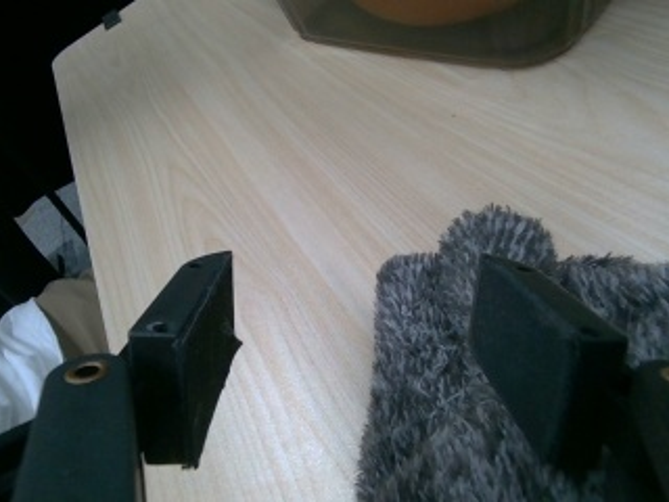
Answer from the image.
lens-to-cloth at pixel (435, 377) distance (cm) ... 13.6
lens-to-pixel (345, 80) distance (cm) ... 27.8
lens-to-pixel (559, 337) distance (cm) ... 6.9
